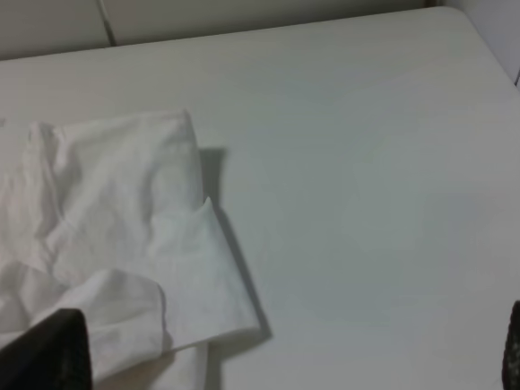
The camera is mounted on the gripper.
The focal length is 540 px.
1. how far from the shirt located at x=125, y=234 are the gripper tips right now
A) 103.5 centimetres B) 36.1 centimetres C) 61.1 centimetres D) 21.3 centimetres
B)
